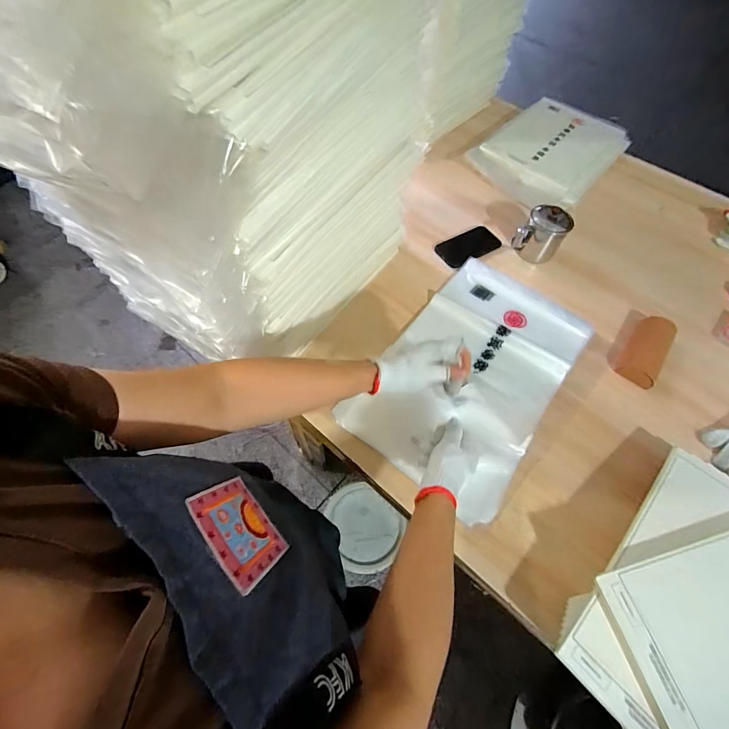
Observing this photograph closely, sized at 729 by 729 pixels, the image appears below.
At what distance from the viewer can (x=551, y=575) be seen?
0.519 meters

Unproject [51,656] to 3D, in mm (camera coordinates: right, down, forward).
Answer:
(-138, 129, 161)

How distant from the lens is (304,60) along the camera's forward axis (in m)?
0.299

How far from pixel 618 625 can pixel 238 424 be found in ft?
1.669

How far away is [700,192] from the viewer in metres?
0.918

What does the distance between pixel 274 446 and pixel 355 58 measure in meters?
1.301

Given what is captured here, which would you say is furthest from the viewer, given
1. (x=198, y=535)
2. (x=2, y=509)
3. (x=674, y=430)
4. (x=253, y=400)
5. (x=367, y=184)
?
(x=674, y=430)

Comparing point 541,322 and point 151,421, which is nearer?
point 151,421

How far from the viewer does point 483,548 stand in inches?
20.81

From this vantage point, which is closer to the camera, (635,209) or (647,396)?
(647,396)

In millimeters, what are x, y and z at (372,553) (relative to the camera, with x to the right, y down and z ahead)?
(22, 539, 1037)

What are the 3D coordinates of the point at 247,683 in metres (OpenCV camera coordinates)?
(-0.068, 0.185, 0.211)

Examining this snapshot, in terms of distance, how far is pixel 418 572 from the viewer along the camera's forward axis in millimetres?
380

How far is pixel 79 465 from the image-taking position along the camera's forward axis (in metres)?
0.224

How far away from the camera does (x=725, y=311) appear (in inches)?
30.07

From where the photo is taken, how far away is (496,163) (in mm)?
941

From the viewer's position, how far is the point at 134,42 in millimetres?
198

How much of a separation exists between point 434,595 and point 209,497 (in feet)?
0.783

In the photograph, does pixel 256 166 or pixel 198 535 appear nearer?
pixel 198 535

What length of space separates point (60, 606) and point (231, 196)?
281 millimetres

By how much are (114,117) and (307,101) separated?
0.171m

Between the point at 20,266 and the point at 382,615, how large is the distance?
2.488 m

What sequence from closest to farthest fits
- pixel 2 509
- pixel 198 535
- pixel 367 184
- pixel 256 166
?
pixel 2 509 < pixel 198 535 < pixel 256 166 < pixel 367 184
